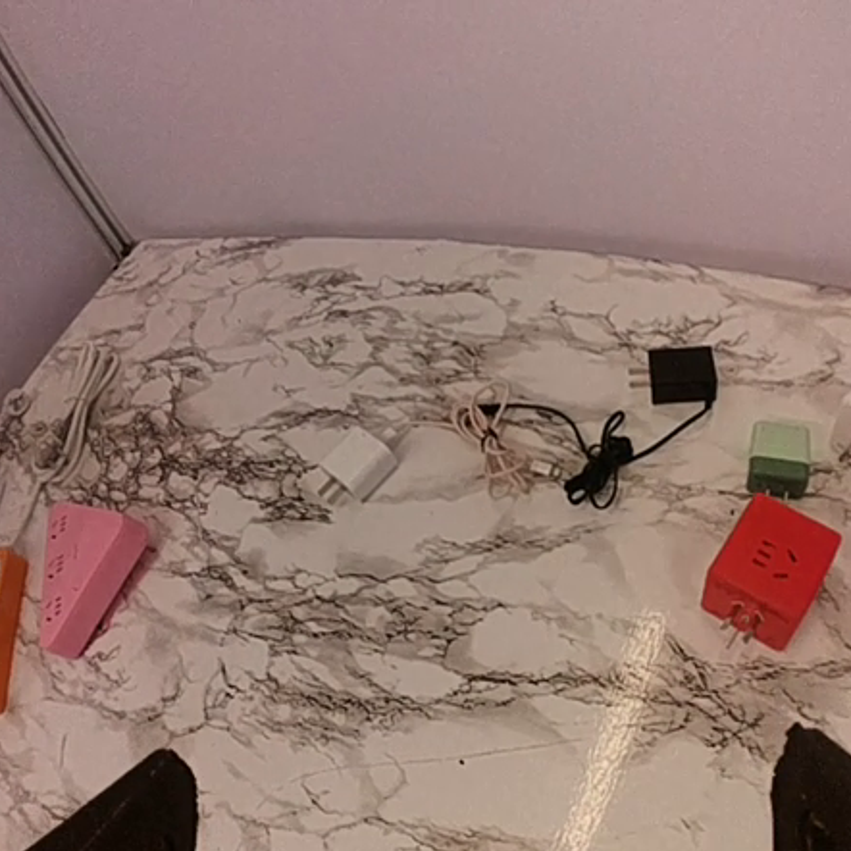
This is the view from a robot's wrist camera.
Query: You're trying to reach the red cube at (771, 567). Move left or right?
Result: right
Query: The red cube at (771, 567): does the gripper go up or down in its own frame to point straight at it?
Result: down
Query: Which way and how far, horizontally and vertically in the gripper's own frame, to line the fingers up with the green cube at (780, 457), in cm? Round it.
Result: 20 right, 9 down
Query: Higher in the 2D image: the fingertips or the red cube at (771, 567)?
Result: the red cube at (771, 567)
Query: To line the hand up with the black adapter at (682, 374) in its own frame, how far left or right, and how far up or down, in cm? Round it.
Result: 15 right, 6 down
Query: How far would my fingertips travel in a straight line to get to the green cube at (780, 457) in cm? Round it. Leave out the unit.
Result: 37
